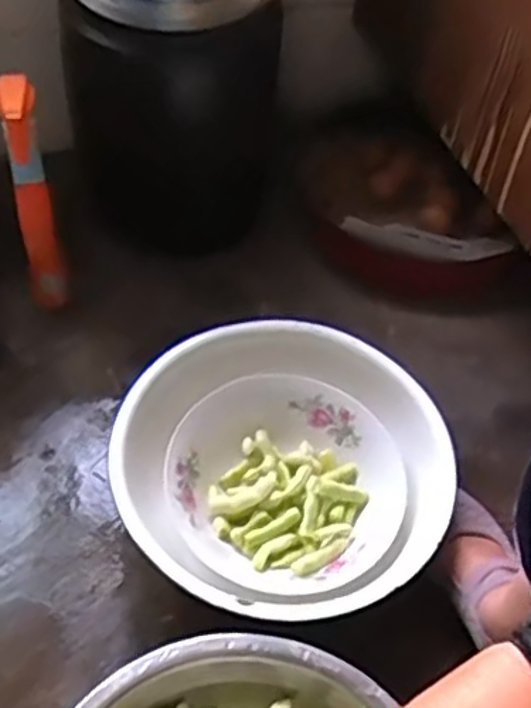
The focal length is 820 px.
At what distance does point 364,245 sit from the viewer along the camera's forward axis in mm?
955

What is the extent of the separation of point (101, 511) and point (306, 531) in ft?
0.643

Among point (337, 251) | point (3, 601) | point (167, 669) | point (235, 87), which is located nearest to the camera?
point (167, 669)

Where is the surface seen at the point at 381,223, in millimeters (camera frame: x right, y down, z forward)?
(137, -154, 962)

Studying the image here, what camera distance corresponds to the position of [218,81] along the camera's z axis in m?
0.861

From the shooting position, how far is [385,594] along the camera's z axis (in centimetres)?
65.1

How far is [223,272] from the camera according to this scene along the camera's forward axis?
967mm

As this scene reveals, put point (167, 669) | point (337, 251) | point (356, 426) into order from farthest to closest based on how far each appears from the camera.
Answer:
1. point (337, 251)
2. point (356, 426)
3. point (167, 669)

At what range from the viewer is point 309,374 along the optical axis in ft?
2.624

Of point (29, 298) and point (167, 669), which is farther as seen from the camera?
point (29, 298)

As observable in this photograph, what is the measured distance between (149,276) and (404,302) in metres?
0.300

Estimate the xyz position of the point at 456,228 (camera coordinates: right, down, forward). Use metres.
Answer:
(0.242, -0.158, 1.033)

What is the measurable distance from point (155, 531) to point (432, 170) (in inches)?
24.32

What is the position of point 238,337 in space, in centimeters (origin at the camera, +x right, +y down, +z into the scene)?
(-2.6, -1.6, 80.0)

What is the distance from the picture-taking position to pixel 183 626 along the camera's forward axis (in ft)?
2.283

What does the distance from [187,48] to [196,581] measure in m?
0.517

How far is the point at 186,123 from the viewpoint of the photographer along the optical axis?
0.873m

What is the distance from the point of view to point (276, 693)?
0.641 metres

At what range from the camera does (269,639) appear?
0.632m

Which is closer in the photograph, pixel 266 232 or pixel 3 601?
pixel 3 601

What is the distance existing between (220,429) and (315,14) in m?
0.622

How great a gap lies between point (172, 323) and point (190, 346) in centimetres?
16.5

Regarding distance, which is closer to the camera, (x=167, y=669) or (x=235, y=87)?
(x=167, y=669)
